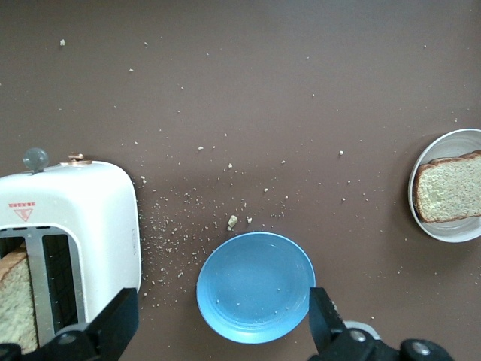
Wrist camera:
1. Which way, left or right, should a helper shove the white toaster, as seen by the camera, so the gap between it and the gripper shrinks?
Right.
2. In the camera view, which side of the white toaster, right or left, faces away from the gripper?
Left.
